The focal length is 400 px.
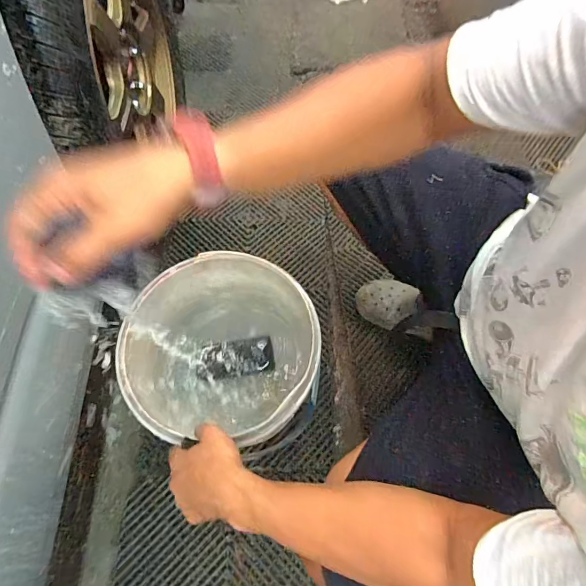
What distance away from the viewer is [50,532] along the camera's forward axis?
19.01 inches

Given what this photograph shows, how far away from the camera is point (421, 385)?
2.821ft

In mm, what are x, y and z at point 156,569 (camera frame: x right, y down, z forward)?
(-248, 502, 718)

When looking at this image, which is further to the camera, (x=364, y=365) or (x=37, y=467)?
(x=364, y=365)

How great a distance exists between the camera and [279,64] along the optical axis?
4.305 feet

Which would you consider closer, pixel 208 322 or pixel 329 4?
pixel 208 322

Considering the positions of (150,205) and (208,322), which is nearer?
(150,205)

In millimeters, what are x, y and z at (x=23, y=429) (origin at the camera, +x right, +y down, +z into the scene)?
(-312, 158, 459)

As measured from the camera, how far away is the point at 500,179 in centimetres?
57.2

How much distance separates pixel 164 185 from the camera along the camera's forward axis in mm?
307

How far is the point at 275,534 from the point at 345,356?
0.518m

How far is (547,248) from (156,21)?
1.004m

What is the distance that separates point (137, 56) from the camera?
867 millimetres

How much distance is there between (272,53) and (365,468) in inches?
50.26

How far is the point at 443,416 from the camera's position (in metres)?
0.825

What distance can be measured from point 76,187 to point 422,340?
0.774m

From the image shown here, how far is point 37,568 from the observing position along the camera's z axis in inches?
17.95

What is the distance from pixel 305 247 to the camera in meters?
1.016

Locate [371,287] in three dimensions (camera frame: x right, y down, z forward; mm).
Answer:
(179, -13, 910)

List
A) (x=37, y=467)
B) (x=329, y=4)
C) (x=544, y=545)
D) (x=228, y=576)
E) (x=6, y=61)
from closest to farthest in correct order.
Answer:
(x=544, y=545)
(x=6, y=61)
(x=37, y=467)
(x=228, y=576)
(x=329, y=4)

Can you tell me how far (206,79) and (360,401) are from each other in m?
1.093

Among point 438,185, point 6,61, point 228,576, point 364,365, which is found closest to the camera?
point 6,61

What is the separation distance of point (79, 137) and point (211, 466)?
19.70 inches
